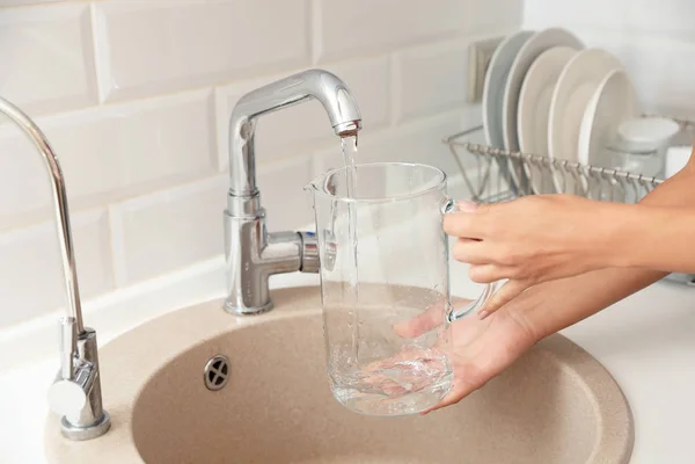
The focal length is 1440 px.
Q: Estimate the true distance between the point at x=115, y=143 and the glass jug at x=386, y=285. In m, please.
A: 0.277 metres
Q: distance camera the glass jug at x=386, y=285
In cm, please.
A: 113.2 centimetres
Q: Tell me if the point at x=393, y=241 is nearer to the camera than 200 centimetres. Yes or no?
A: Yes
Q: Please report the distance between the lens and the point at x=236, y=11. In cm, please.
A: 129.4 centimetres
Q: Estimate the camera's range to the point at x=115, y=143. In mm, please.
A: 1233 millimetres
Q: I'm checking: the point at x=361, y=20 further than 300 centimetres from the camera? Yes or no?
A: No
